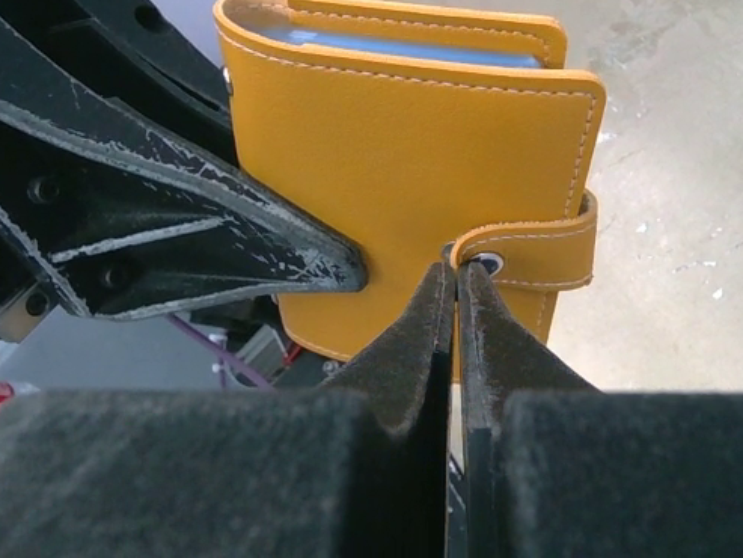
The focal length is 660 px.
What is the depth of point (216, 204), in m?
0.15
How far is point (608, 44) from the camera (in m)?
0.54
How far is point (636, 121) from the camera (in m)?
0.51
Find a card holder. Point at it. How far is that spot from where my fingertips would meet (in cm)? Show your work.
Where the fingertips would meet: at (455, 273), depth ≈ 15.0 cm
Card holder: at (430, 151), depth ≈ 13.8 cm
Ahead = object depth - fingertip depth = 13.8 - 15.0 = -1.2 cm
Right of the fingertips ≈ -0.5 cm
Down from the fingertips ≈ -2.7 cm
Straight-line distance = √(ahead² + right² + down²) = √((-1.2)² + (-0.5)² + (-2.7)²) = 3.0 cm
